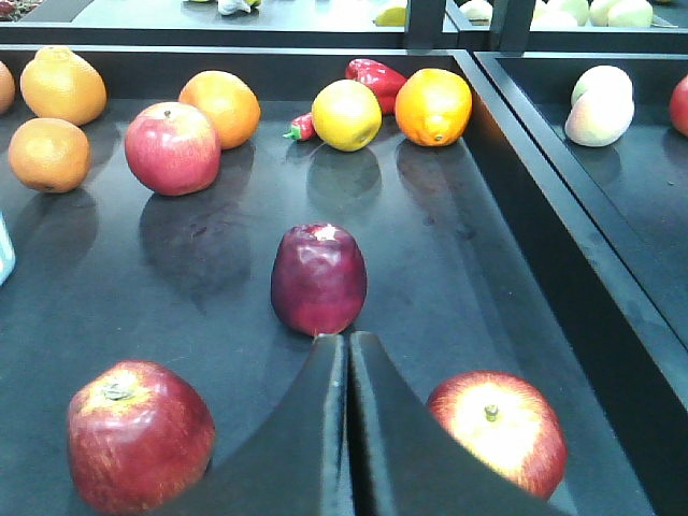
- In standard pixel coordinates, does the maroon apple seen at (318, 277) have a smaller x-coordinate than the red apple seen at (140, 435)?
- No
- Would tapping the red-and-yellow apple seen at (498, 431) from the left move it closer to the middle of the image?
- No
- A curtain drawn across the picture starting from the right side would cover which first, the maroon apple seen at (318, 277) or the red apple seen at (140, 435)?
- The maroon apple
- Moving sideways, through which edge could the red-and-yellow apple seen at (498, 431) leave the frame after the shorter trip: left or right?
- Right
